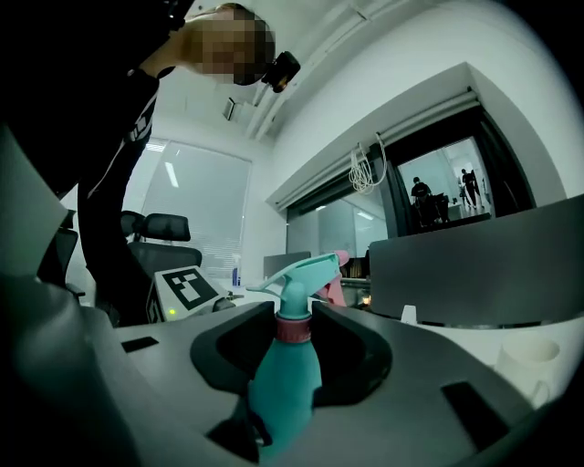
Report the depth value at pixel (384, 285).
36.5 centimeters.
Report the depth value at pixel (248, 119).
165.1 centimeters.
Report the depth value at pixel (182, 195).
129.5 centimeters.
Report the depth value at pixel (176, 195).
126.0 centimeters.
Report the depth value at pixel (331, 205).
150.7 centimeters.
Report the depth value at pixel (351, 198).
127.3 centimeters.
